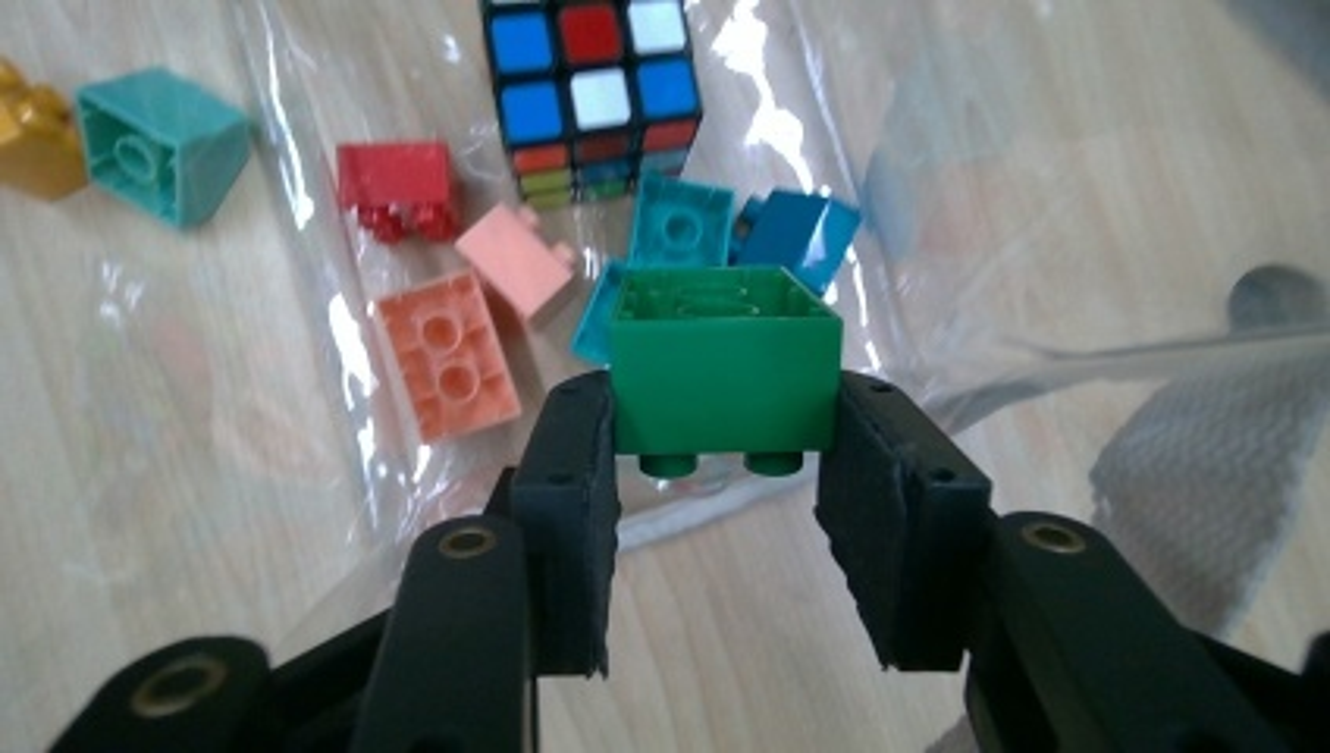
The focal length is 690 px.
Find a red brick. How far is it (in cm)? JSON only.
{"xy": [399, 189], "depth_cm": 19.9}
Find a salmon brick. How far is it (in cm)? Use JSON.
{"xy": [446, 356], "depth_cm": 20.8}
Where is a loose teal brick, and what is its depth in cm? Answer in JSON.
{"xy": [167, 142], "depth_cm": 19.4}
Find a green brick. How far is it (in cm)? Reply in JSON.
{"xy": [723, 365], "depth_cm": 9.2}
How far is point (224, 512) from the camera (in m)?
0.216
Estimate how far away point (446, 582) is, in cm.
6.2
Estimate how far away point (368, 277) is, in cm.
22.7
